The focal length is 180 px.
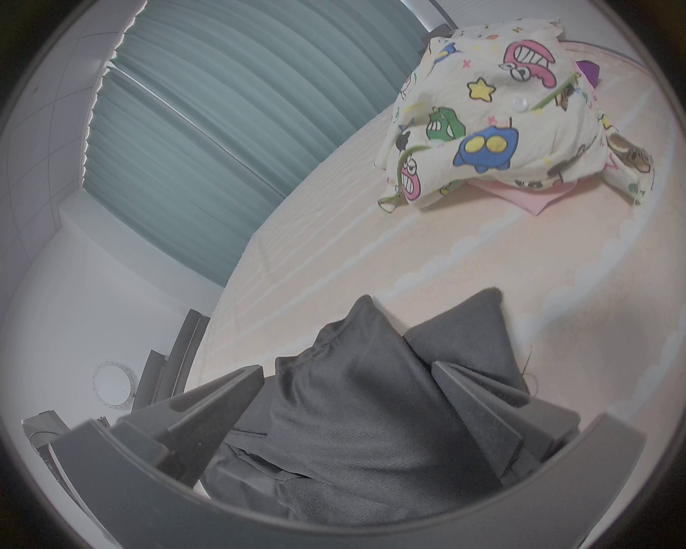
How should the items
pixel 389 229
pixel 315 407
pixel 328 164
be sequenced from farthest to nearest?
pixel 328 164 > pixel 389 229 > pixel 315 407

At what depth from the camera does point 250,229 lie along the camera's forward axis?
5.467ft

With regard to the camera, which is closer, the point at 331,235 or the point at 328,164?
the point at 331,235

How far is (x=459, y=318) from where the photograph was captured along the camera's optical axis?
0.310 feet

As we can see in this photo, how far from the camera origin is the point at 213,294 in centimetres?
209.7

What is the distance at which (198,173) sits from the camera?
1207 mm

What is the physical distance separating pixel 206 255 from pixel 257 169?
1.21m

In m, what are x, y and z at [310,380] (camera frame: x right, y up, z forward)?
(-0.028, -0.092, 0.148)

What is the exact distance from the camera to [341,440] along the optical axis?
0.10 meters

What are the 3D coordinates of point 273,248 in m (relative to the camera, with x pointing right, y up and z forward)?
(-0.221, 0.086, 0.569)

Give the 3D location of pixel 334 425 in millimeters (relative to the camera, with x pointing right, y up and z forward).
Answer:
(-6, -105, 108)

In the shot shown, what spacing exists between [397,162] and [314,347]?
0.20 m

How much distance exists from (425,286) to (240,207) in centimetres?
179.6

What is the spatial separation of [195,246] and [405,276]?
2.33 m

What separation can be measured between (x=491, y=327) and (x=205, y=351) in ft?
2.79

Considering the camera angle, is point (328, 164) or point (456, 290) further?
point (328, 164)

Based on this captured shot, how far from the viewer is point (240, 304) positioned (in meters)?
0.52

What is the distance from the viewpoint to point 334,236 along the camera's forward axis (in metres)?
0.30

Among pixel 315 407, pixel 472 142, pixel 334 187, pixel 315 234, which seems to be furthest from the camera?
pixel 334 187

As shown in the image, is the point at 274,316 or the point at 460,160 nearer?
the point at 460,160

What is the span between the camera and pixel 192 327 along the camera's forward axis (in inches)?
67.19

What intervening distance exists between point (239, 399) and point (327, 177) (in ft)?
2.24

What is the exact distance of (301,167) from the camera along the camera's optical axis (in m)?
1.30
